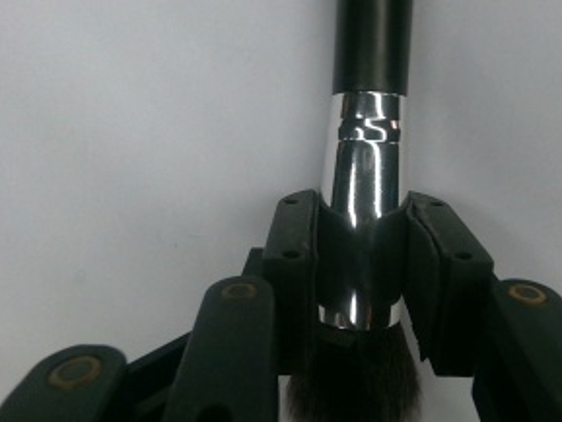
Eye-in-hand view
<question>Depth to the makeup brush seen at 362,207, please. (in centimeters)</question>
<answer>8.1</answer>
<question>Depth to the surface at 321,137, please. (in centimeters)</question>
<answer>10.5</answer>
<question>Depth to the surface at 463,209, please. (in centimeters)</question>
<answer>10.4</answer>
